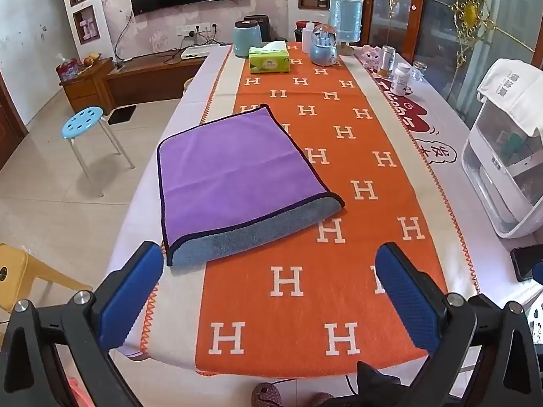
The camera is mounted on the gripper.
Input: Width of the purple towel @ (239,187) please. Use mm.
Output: 293
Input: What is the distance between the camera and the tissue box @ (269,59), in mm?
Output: 771
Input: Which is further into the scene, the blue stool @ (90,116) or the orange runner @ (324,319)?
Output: blue stool
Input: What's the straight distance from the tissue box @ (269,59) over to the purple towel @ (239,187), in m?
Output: 0.510
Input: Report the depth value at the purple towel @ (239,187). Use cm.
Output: 45.5
